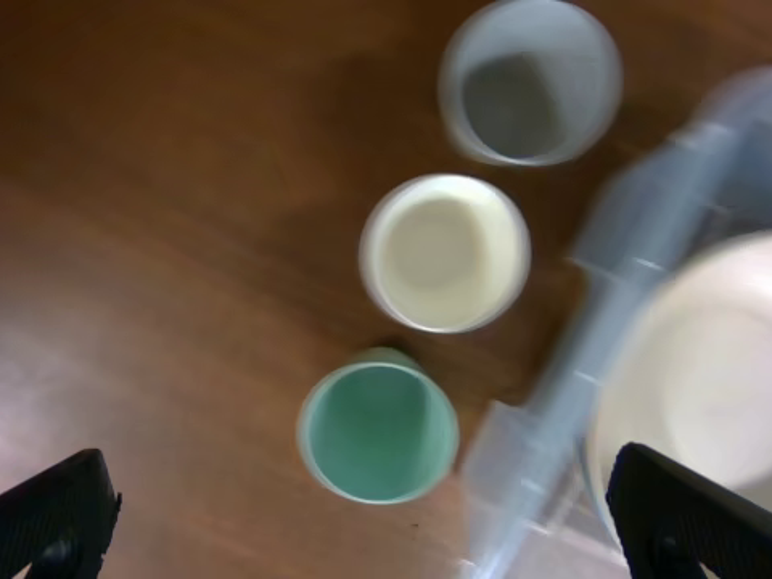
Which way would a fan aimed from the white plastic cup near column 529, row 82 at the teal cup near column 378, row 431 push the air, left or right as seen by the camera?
left
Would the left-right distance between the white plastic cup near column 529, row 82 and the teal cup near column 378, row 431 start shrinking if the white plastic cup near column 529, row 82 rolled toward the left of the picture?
yes
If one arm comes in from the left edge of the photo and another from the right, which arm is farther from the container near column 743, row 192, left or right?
left
